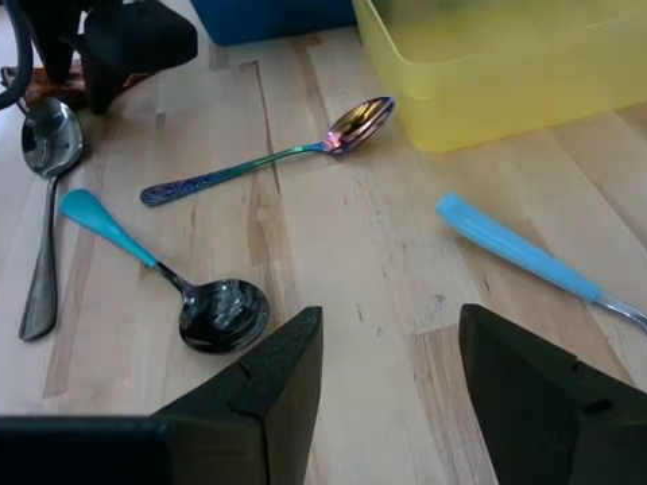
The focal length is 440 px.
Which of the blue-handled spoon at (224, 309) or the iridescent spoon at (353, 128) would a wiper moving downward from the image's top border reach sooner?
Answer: The iridescent spoon
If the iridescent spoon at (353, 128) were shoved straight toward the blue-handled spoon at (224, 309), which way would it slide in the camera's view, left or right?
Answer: Left
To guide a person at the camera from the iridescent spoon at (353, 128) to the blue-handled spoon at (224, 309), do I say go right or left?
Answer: Left
